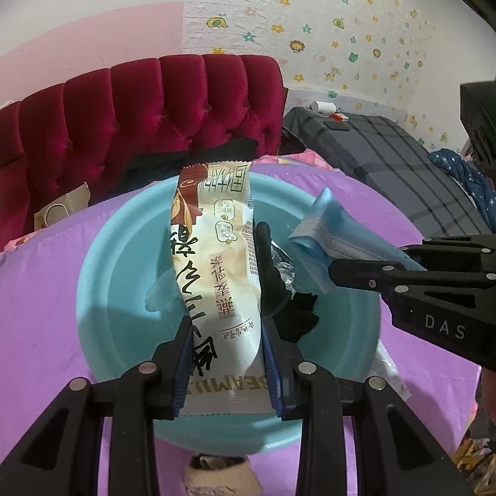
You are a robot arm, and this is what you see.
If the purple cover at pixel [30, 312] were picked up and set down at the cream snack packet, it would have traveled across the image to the right.
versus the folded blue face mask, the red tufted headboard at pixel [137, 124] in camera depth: farther
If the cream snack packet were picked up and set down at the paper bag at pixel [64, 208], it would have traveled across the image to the left.
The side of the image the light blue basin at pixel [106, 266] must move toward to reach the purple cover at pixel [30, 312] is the left.
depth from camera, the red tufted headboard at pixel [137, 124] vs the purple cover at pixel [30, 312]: farther
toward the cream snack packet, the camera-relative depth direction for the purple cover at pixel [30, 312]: closer
